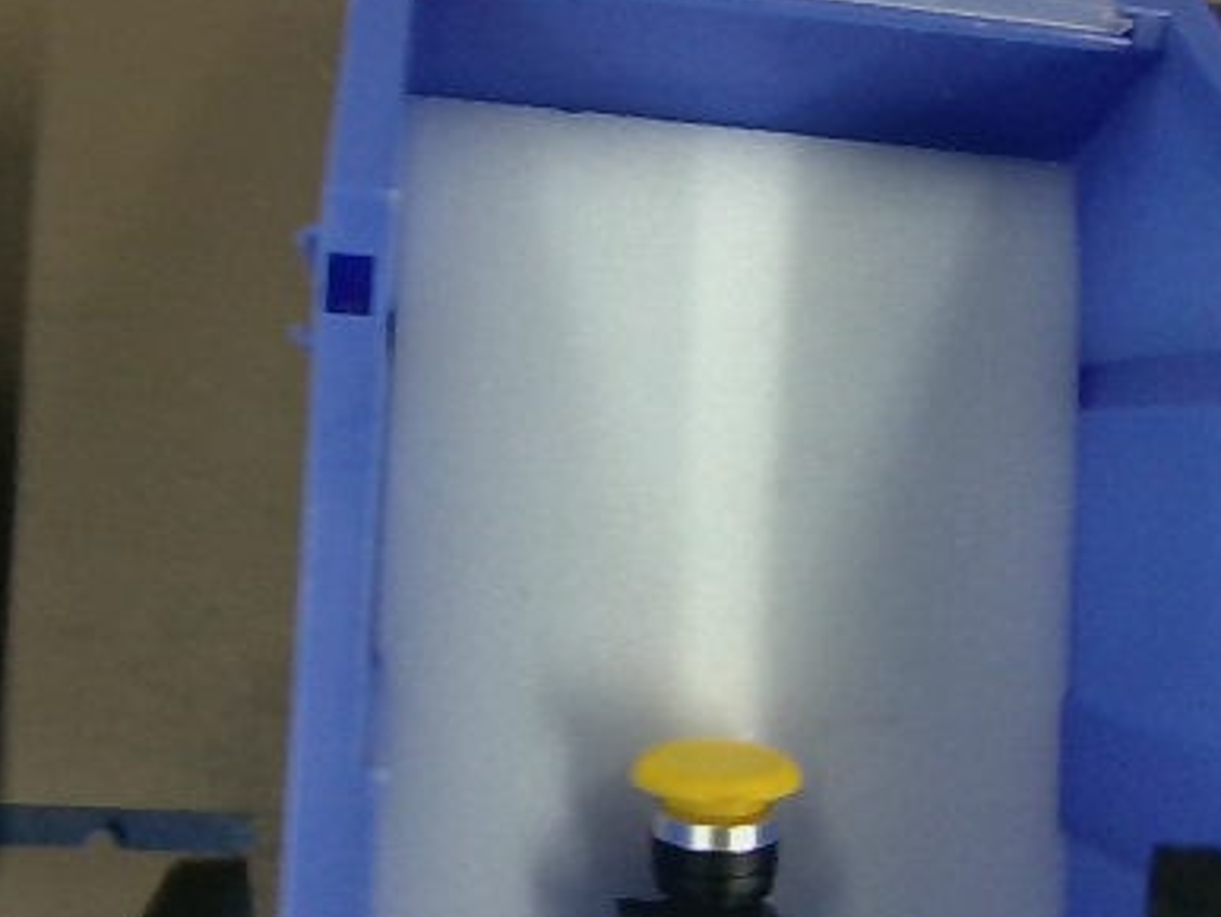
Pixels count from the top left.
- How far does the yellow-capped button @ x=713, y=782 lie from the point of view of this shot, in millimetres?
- 360mm
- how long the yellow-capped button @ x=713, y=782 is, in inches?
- 1.6in
